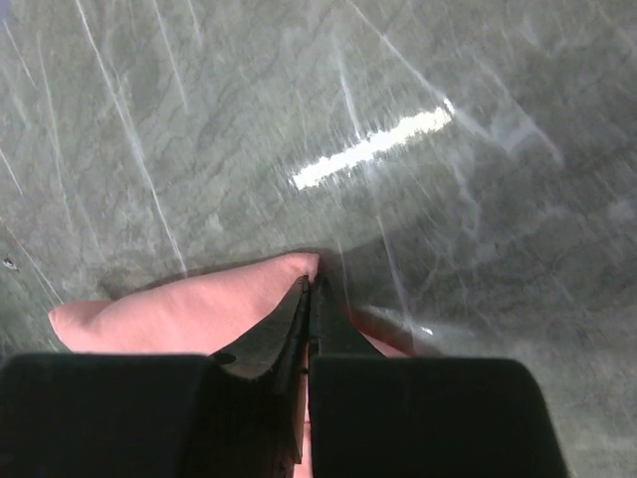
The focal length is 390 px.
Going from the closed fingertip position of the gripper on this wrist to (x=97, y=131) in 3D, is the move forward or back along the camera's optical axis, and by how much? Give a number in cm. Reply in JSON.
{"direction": "forward", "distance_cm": 3.6}

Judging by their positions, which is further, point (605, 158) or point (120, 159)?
point (120, 159)

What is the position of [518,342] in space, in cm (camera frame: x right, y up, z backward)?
(5.8, -3.2, -11.8)

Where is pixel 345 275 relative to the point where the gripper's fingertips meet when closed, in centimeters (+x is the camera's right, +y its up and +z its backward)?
(1.2, 0.5, 0.7)

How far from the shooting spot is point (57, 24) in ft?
0.550

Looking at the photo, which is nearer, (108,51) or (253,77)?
(253,77)

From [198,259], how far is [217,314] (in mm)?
32

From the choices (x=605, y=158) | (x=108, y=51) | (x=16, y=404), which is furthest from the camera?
(x=108, y=51)

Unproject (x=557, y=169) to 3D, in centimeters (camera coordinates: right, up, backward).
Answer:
(5.6, 1.6, -9.3)

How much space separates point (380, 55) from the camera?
103 mm

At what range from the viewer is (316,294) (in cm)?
12.3

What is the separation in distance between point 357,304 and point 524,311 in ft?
0.183

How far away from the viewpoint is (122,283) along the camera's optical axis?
238mm

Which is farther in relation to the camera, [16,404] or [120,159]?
[120,159]

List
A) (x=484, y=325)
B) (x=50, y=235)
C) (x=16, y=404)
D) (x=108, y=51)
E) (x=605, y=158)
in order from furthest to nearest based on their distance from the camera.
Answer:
(x=50, y=235)
(x=108, y=51)
(x=484, y=325)
(x=605, y=158)
(x=16, y=404)

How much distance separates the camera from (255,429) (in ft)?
0.175

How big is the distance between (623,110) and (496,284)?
0.053 meters

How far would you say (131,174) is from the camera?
7.30 inches

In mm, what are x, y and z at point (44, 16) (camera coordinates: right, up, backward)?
(-124, 97, -170)

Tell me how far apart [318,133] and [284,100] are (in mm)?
16

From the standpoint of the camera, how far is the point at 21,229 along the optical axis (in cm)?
28.8

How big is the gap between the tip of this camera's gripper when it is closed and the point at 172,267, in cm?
9.0

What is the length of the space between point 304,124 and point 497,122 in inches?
2.27

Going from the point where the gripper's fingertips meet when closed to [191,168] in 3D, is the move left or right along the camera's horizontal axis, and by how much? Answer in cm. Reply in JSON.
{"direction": "left", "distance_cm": 5.1}

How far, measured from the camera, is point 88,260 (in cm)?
25.0

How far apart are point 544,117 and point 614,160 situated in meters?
0.018

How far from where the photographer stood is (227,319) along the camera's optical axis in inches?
6.50
